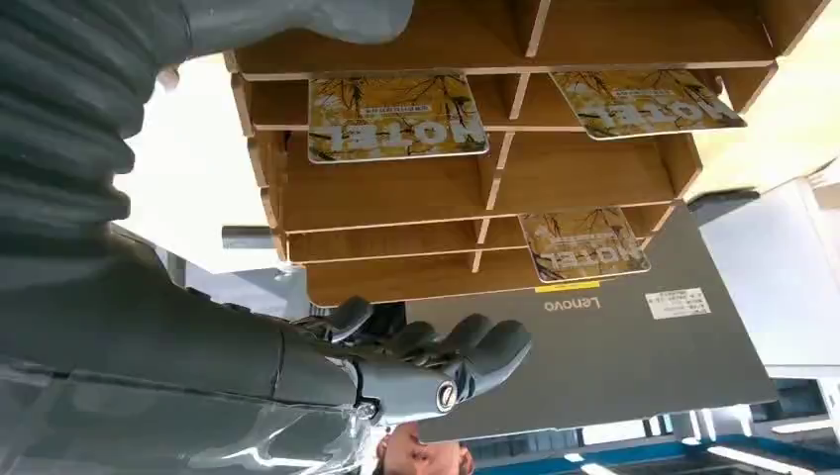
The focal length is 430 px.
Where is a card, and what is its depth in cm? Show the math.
Position in the image: (400, 118)
Endpoints: (309, 122), (478, 113)
Apparent size = sqrt((478 - 309)^2 + (122 - 113)^2) = 169 px
Real size: about 5.4 cm
Depth = focal length * real size / apparent size = 430 * 5.4 / 169 = 13.7 cm
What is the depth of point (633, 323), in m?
0.44
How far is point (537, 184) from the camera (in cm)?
21.7
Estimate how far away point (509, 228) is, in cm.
24.0
